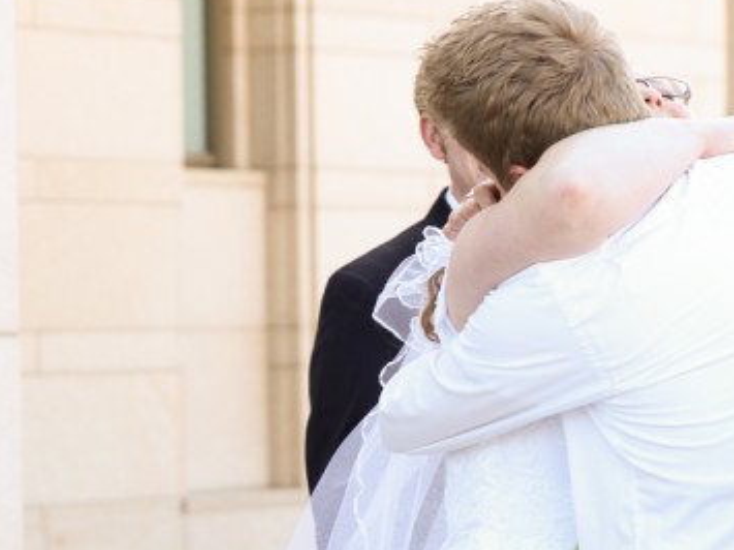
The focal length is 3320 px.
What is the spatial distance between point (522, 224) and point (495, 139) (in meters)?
0.13

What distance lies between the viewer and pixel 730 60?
1428cm

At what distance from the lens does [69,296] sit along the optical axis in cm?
1280

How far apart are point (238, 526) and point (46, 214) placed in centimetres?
157

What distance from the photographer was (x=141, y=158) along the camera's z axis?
13189mm

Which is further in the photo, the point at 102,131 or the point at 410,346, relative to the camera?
the point at 102,131

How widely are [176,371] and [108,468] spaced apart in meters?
0.61

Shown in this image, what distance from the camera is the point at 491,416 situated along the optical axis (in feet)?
14.5

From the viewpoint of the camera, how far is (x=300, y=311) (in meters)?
13.9

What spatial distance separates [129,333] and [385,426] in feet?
28.1

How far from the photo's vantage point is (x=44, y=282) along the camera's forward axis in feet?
41.7

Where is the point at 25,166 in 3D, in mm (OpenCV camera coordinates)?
(-1295, -412, 12633)

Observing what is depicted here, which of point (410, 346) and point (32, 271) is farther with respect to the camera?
point (32, 271)

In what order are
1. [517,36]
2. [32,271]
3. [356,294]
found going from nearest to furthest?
[517,36] → [356,294] → [32,271]

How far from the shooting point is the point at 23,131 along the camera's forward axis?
41.6ft

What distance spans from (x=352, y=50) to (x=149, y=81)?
118 centimetres

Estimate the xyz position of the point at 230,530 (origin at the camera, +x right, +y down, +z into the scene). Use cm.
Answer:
(-55, 103, 1334)

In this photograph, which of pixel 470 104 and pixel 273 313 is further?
pixel 273 313

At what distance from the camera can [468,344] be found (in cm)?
441

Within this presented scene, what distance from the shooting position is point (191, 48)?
14188mm

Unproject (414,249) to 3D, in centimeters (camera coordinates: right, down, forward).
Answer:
(8, -5, 590)

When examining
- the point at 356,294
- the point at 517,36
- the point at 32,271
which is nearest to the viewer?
the point at 517,36

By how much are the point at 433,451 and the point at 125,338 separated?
8576mm
